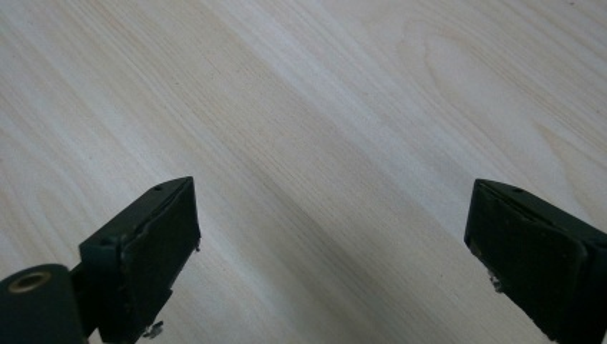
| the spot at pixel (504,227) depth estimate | 8 centimeters |
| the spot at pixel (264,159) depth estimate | 15 centimeters |
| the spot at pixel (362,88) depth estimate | 15 centimeters |
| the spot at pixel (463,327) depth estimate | 13 centimeters |
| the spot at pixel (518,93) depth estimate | 15 centimeters |
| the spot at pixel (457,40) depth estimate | 16 centimeters |
